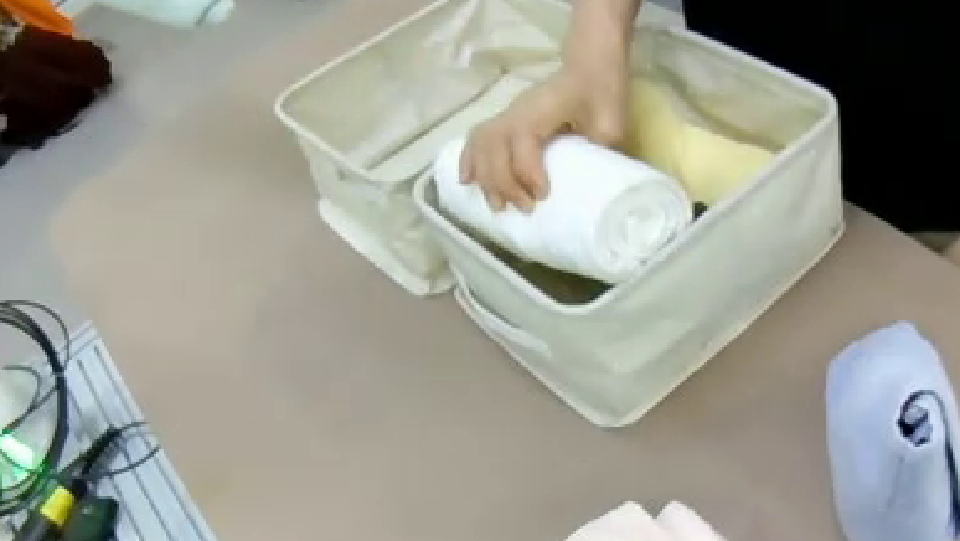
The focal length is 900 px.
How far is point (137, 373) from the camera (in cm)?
85.8
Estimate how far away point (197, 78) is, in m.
3.006
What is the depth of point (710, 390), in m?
0.673
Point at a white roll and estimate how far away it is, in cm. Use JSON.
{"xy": [611, 212], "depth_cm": 59.7}
